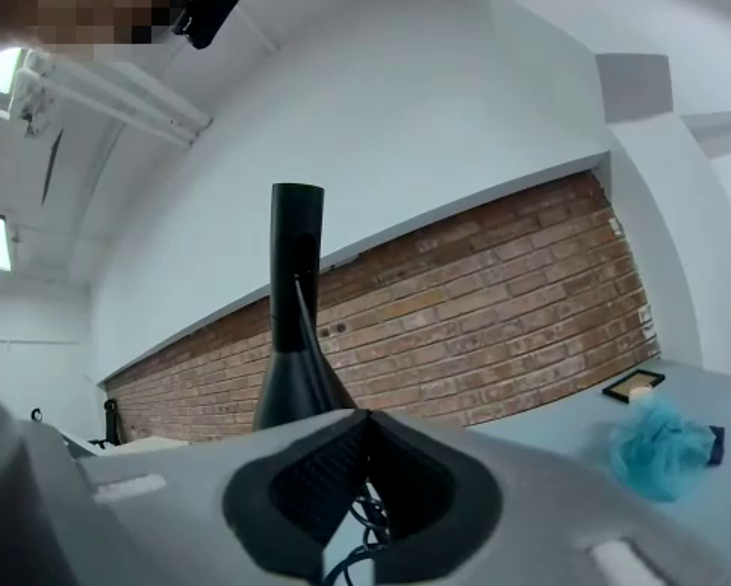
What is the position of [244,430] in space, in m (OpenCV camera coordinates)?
(-0.604, 0.685, 0.958)

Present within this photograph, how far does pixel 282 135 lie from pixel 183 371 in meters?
1.470

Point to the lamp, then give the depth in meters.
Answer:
(295, 326), 0.198 meters

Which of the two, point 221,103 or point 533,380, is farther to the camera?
point 221,103

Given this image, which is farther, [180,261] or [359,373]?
[180,261]

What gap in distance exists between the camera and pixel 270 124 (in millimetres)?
919

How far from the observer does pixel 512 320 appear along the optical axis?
62.2 centimetres

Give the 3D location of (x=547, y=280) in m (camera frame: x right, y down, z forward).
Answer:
(0.553, -0.039, 0.591)

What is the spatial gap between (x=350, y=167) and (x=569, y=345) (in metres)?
0.910

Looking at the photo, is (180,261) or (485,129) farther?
(180,261)

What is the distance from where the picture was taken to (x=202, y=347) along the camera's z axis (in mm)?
1119

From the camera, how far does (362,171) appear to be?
0.711 metres

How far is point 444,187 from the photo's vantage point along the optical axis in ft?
2.000

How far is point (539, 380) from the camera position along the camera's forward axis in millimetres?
570

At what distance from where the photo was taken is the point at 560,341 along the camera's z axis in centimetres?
55.8

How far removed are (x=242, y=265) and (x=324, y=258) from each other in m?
0.389

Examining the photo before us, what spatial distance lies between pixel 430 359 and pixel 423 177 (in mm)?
563

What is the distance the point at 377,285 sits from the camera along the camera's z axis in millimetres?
789
